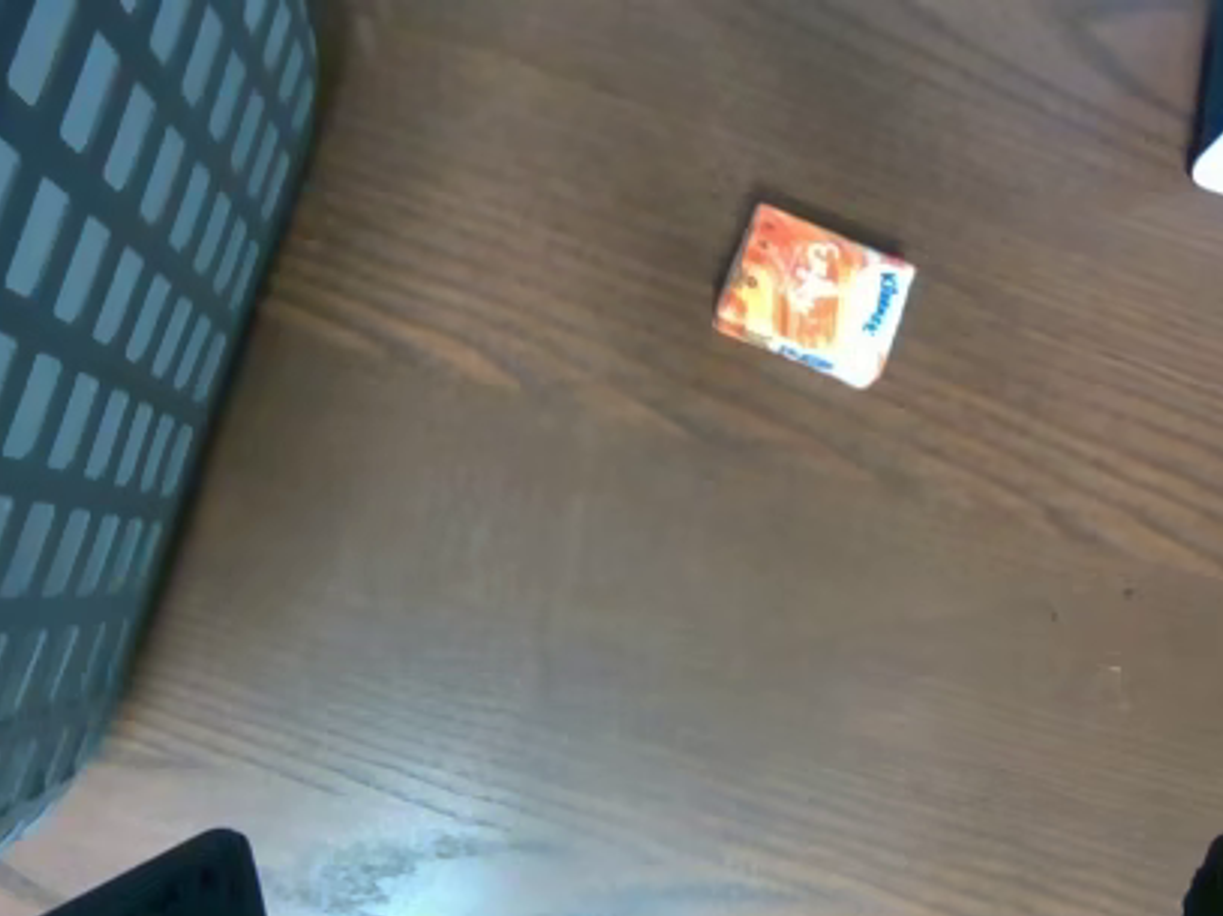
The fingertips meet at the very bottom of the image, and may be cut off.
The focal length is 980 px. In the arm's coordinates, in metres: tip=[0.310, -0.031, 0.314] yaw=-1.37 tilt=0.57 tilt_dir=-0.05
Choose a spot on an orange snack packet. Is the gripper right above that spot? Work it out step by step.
Orange snack packet: at (815, 295)
Where the gripper would land: (592, 693)
Error right in the picture ≈ 0.089 m
Error up in the picture ≈ 0.171 m
Picture right, in the arm's axes = (cos(yaw), sin(yaw)) = (cos(-1.37), sin(-1.37)) = (0.199, -0.980)
Picture up, in the arm's axes = (-sin(yaw), cos(yaw)) = (0.980, 0.199)
Move = error right × picture right + error up × picture up = 0.089 × (0.199, -0.980) + 0.171 × (0.980, 0.199) = (0.185, -0.053) m
Goal = tip + move = (0.310, -0.031) + (0.185, -0.053) = (0.495, -0.084) m
Distance to move = √(0.185² + (-0.053)²) = 0.192 m
Lined up (within 0.02 m)? 0.192 ≥ 0.02, so no
